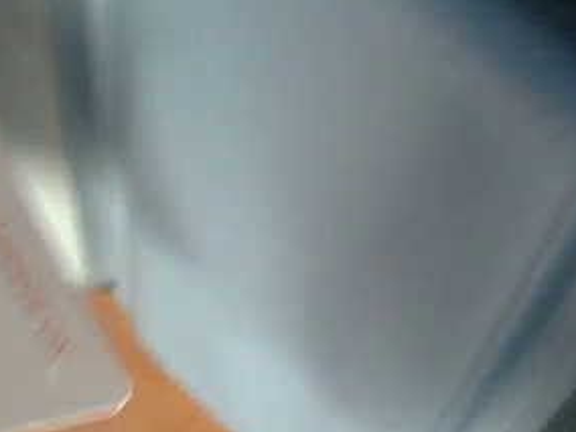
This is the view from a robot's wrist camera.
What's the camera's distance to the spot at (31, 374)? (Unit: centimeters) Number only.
10.4
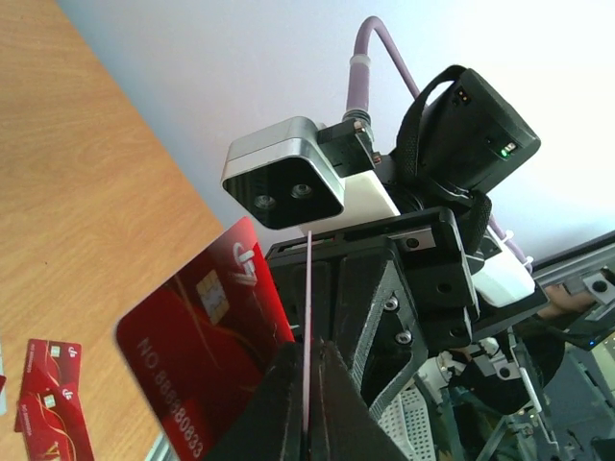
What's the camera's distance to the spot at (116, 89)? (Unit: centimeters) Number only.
68.8
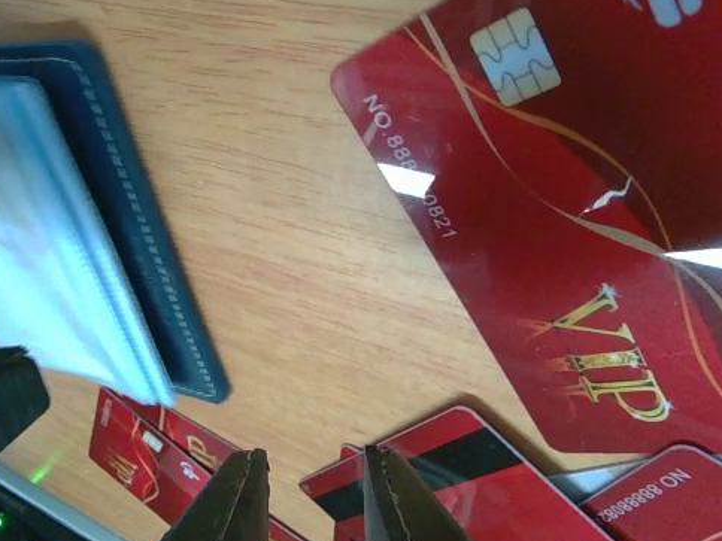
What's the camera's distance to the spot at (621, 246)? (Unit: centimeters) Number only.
8.8
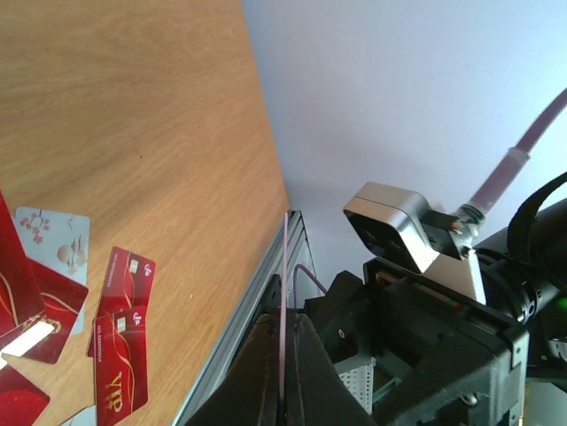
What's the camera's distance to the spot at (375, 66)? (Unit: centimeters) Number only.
59.8
